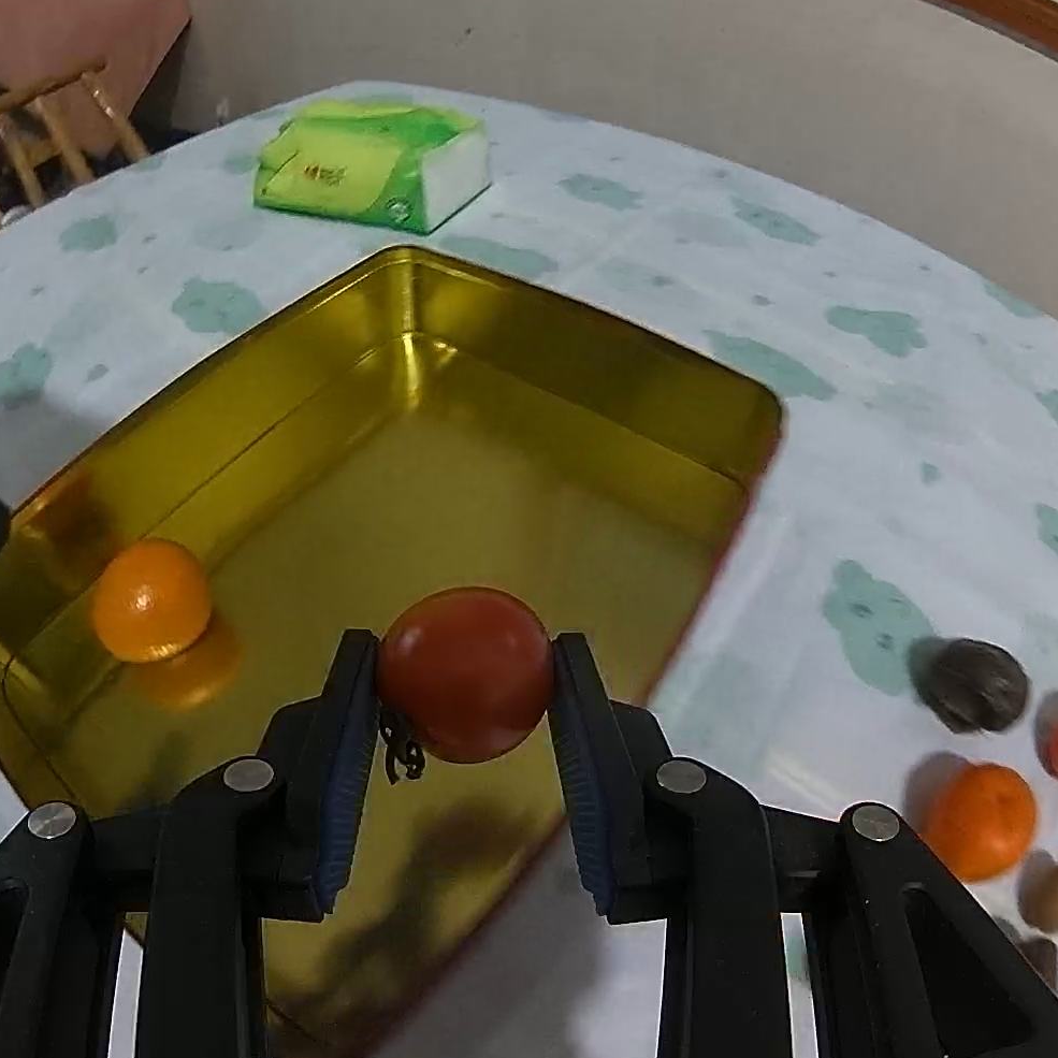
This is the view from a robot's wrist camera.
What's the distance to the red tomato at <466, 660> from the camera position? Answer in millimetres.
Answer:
Around 106 millimetres
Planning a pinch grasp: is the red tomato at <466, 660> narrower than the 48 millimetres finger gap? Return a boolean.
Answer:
True
